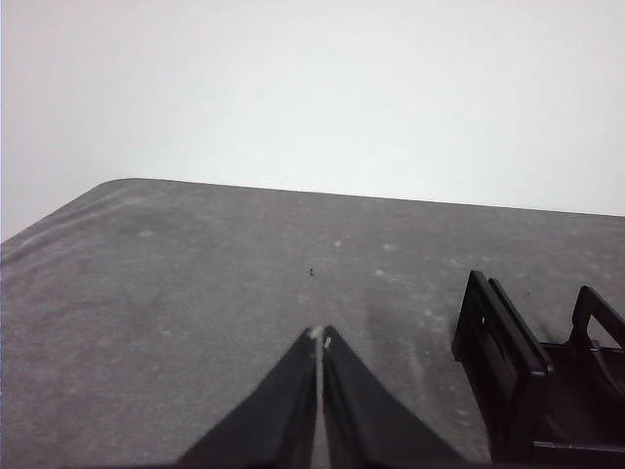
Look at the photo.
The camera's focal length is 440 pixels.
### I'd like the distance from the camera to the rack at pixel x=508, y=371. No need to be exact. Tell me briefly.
In camera coordinates, the rack at pixel x=508, y=371 has a depth of 281 mm.

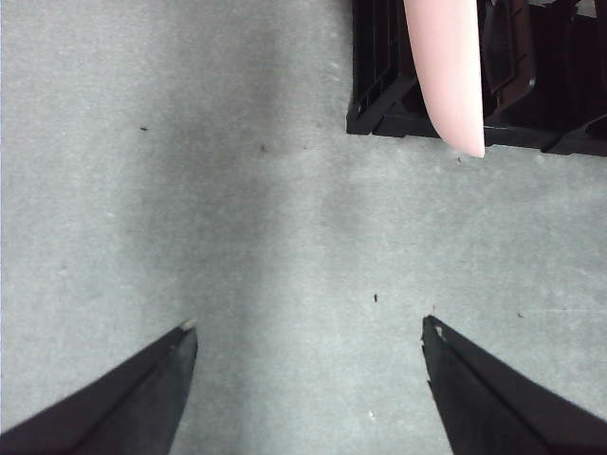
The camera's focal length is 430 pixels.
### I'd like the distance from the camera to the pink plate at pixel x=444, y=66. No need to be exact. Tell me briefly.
In camera coordinates, the pink plate at pixel x=444, y=66 has a depth of 190 mm.

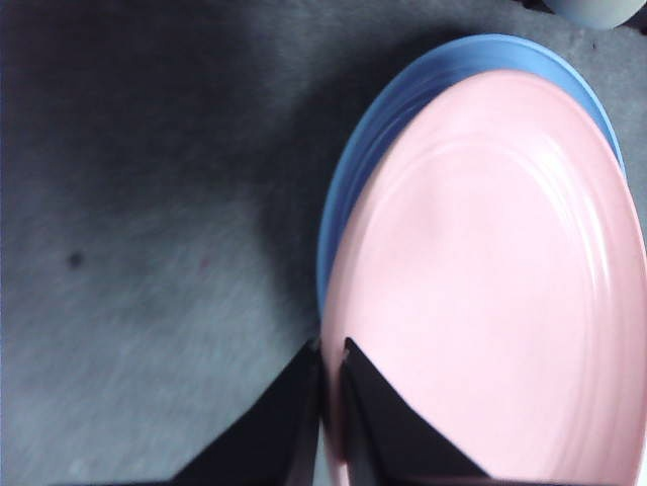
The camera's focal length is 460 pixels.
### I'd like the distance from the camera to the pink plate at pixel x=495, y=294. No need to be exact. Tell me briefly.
In camera coordinates, the pink plate at pixel x=495, y=294 has a depth of 192 mm.

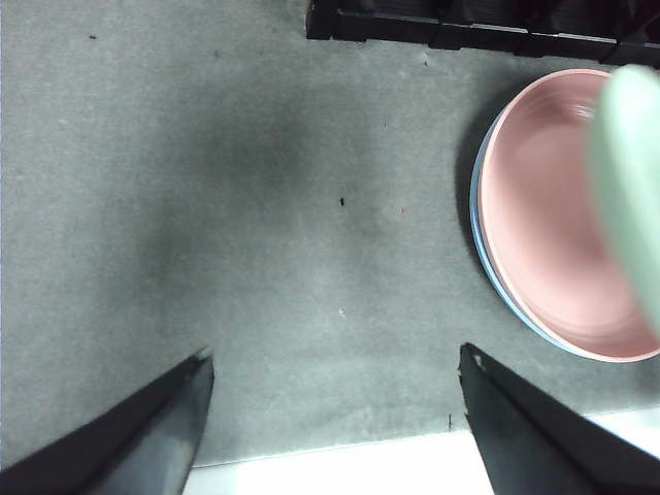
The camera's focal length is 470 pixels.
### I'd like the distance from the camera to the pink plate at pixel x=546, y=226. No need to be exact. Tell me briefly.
In camera coordinates, the pink plate at pixel x=546, y=226 has a depth of 335 mm.

